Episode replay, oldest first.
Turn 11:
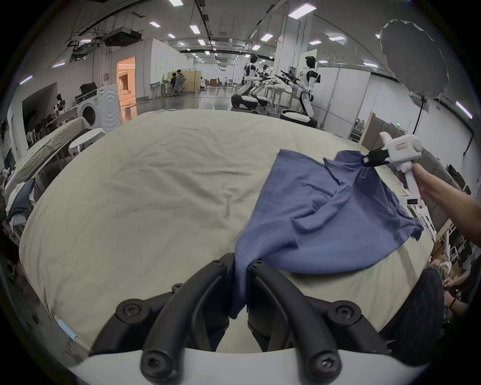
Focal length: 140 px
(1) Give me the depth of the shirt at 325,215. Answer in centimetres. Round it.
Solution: approximately 23 cm
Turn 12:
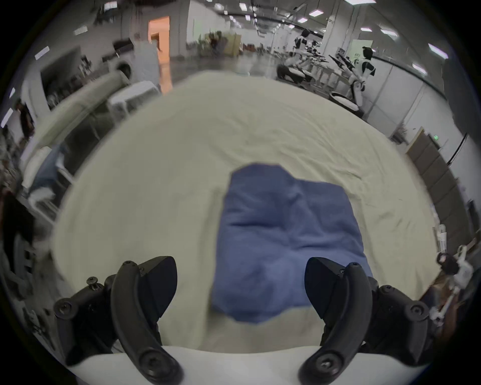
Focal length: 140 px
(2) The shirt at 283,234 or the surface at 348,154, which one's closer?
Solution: the shirt at 283,234
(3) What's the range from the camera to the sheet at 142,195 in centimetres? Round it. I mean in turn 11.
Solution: approximately 24 cm
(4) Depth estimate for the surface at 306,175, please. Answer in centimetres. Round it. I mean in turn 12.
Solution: approximately 27 cm
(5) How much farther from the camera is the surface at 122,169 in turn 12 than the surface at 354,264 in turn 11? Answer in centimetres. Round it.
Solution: 8 cm
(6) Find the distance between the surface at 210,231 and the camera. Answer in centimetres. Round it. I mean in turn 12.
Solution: approximately 19 cm
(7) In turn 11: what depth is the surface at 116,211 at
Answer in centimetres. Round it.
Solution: approximately 20 cm
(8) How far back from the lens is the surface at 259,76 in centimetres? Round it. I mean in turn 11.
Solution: approximately 288 cm
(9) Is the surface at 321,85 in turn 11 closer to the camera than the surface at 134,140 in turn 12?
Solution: no
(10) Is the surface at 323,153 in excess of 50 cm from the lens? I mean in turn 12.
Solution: no
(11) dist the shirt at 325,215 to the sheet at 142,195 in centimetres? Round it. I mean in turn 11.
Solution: approximately 35 cm
